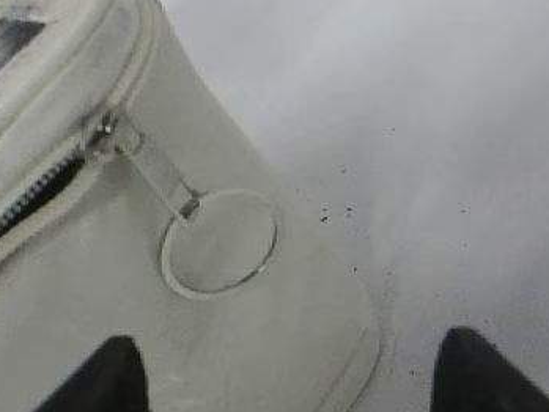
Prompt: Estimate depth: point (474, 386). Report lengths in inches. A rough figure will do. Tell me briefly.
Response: Point (474, 386) has a depth from the camera of 4 in.

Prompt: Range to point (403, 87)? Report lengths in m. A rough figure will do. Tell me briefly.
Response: The distance from the camera to point (403, 87) is 0.30 m.

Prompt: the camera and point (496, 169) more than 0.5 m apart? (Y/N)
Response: N

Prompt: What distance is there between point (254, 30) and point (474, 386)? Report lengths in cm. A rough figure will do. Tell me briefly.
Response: The distance separating point (254, 30) and point (474, 386) is roughly 30 cm.

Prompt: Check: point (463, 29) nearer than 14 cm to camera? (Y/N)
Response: N

